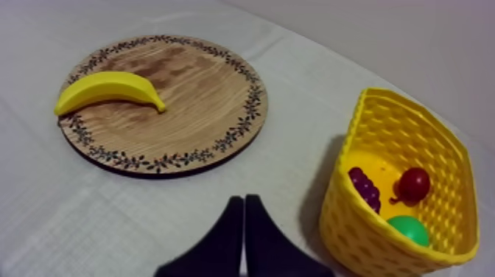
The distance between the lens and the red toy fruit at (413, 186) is 33.5 cm.
